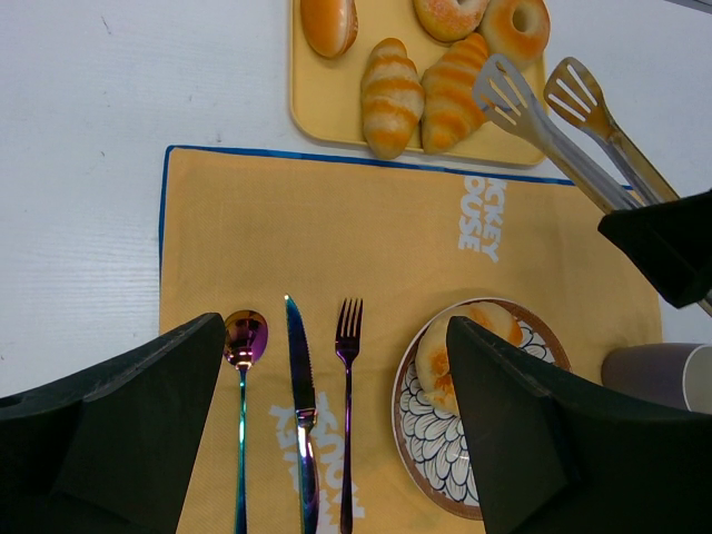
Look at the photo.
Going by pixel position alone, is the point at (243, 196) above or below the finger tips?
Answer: above
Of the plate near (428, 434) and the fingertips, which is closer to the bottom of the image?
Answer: the plate near (428, 434)
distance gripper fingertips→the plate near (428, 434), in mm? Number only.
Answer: 305
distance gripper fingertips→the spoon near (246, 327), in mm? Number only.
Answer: 226
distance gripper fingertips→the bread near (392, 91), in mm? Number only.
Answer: 321
